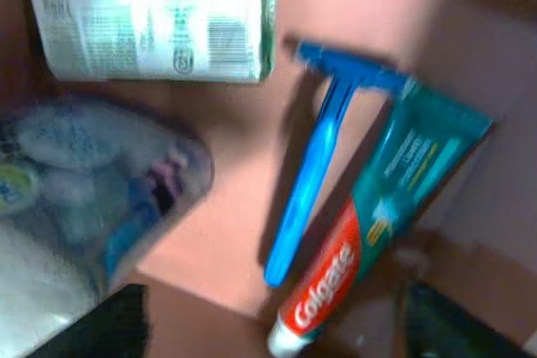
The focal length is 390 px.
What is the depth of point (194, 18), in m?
0.131
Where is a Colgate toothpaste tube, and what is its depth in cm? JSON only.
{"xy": [436, 129], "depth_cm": 14.5}
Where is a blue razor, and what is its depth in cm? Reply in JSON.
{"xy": [356, 72], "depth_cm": 14.0}
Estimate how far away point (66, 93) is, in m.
0.170
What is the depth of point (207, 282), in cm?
21.2
